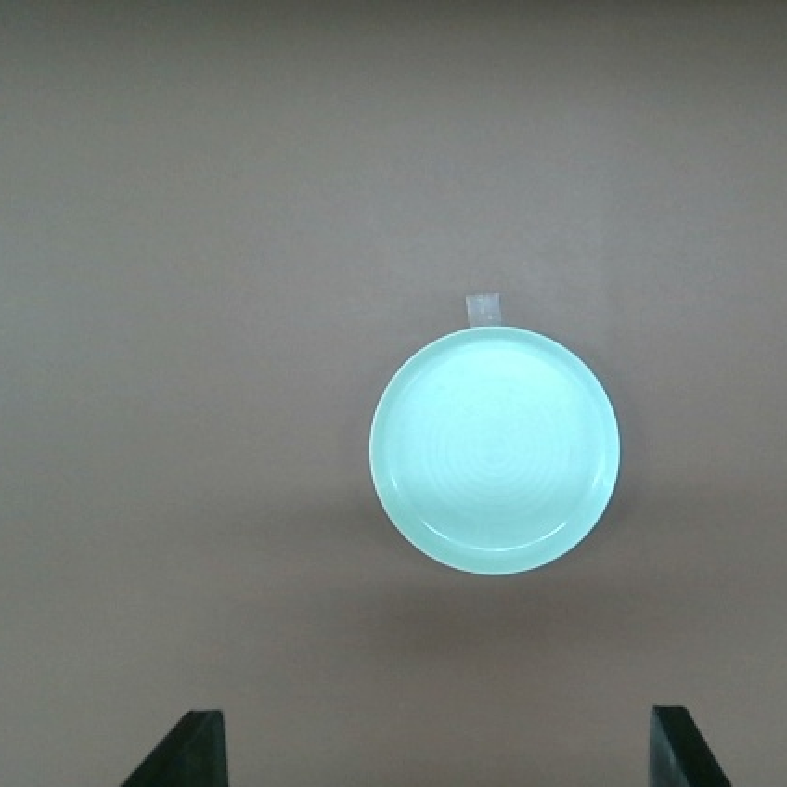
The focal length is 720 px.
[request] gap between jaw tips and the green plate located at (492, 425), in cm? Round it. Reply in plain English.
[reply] 39 cm from the fingertips.
